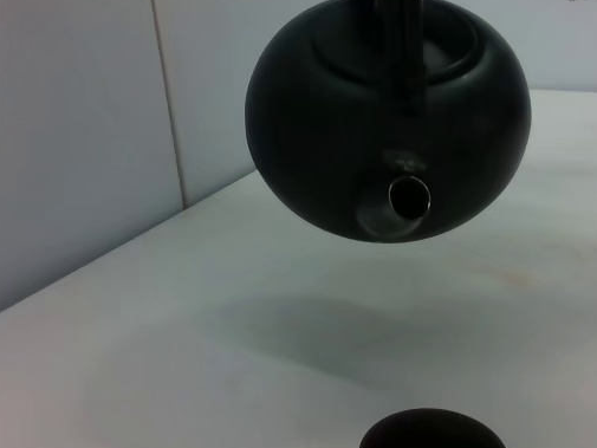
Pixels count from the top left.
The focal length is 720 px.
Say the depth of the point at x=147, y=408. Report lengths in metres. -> 0.335 metres
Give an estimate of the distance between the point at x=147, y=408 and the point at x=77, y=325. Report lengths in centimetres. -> 9.8 centimetres
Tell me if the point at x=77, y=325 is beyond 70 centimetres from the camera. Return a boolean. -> false
